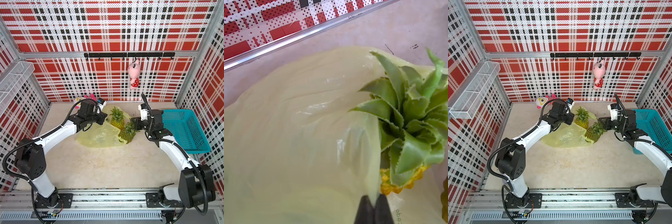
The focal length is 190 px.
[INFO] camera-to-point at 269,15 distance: 16.1 inches
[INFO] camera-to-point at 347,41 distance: 16.1 inches
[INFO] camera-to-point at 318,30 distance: 17.0 inches
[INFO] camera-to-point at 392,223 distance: 2.9 inches
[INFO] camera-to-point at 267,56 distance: 15.8 inches
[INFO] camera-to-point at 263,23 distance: 16.5 inches
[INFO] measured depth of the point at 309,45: 16.1 inches
